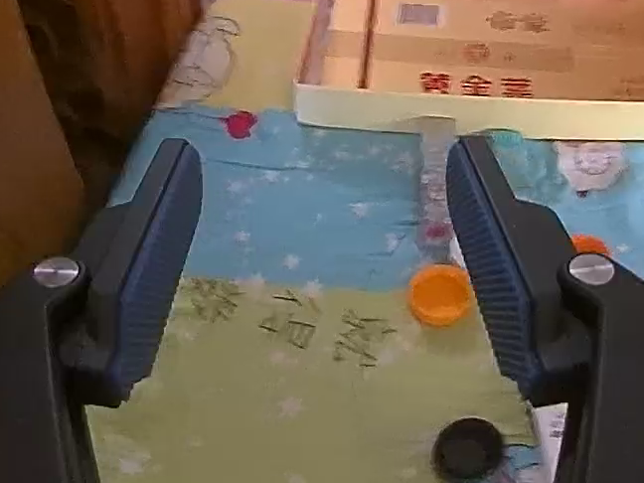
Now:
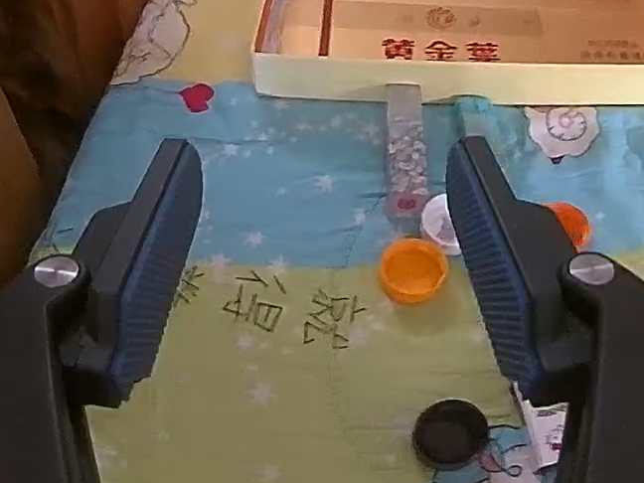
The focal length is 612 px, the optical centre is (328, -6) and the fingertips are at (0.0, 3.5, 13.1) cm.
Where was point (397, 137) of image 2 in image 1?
[430, 168]
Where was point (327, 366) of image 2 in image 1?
[354, 382]
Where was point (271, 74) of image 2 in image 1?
[312, 104]
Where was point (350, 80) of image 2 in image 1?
[388, 112]
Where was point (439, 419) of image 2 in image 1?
[458, 436]
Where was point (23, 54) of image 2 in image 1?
[74, 79]
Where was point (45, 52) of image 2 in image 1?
[94, 77]
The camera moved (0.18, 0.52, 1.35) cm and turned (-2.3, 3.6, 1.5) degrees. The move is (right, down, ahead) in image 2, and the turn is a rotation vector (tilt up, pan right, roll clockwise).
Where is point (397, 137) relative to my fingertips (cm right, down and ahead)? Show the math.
Same point in image 1: (430, 168)
Lens distortion: small
With the camera's turn undone = (430, 168) rotated by (2.3, -3.6, -1.5) degrees = (394, 138)
Parallax in x = 394 − 397 = -3 px, too small to triangulate
Depth by eye ≈ 30.9 cm
Right of the camera ≈ 3.6 cm
Down from the camera ≈ 7.4 cm
From the fingertips = (right, down, depth) − fingertips = (3.6, 7.4, 30.9) − (0.0, 3.5, 13.1) = (3.6, 3.9, 17.8) cm
Between the fingers? no
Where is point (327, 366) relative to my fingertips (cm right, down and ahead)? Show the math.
Same point in image 1: (354, 382)
Lens distortion: too large to triangulate
Depth by eye ≈ 22.0 cm
Right of the camera ≈ 0.0 cm
Down from the camera ≈ 15.4 cm
From the fingertips = (right, down, depth) − fingertips = (0.0, 15.4, 22.0) − (0.0, 3.5, 13.1) = (0.0, 11.9, 8.9) cm
Between the fingers? no
